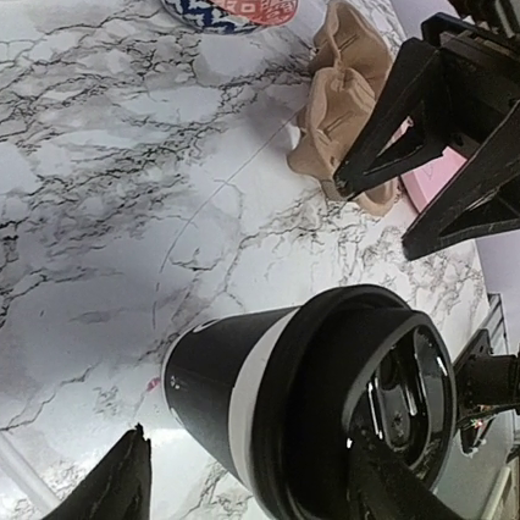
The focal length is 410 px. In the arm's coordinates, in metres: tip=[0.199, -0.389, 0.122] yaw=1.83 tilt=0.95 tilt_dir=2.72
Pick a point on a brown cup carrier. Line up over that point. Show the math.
Brown cup carrier: pixel (364, 50)
Going straight down, the gripper lands at: (249, 449)
Error right in the picture ≈ 0.228 m
Error up in the picture ≈ 0.298 m
Picture right, in the arm's axes = (cos(yaw), sin(yaw)) = (cos(1.83), sin(1.83)) = (-0.256, 0.967)
Picture up, in the arm's axes = (-sin(yaw), cos(yaw)) = (-0.967, -0.256)
Move = error right × picture right + error up × picture up = 0.228 × (-0.256, 0.967) + 0.298 × (-0.967, -0.256) = (-0.347, 0.144) m
Target = tip + move = (0.199, -0.389) + (-0.347, 0.144) = (-0.148, -0.245) m
Length of the move = √((-0.347)² + 0.144²) = 0.376 m
Lined up already (within 0.02 m)? 0.376 ≥ 0.02, so no
